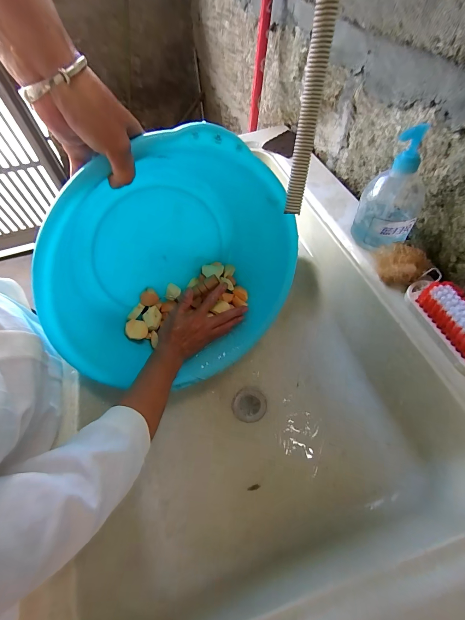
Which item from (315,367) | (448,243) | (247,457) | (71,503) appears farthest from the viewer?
(315,367)

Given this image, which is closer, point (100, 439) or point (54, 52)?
point (54, 52)

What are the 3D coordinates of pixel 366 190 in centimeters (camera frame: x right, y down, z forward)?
(20.1, -17.7, 42.4)

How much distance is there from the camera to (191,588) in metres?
0.35

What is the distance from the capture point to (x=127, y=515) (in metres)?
0.39

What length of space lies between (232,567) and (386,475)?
0.852ft

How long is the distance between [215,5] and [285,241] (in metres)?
1.00

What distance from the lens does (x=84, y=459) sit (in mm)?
248

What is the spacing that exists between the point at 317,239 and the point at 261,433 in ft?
1.29

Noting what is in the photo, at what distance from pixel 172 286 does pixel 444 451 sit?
47.0 centimetres

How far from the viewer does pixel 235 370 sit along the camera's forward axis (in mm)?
581

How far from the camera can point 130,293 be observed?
0.48 m

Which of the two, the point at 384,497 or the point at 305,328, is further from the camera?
the point at 305,328

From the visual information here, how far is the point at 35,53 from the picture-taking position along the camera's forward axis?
196mm

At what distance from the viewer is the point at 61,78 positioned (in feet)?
0.65

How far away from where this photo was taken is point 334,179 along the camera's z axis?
0.58m

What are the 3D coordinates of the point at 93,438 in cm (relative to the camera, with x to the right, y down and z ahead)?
(-13.7, 12.8, 27.2)

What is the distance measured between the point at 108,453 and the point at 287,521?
31.6 centimetres

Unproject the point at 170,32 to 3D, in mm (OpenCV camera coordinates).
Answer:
(-266, -1186, 1239)

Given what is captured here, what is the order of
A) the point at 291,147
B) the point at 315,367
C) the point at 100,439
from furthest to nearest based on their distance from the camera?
the point at 291,147 → the point at 315,367 → the point at 100,439

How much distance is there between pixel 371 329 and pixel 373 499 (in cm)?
25.6

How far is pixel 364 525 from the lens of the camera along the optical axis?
1.273 ft

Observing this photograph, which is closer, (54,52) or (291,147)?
(54,52)
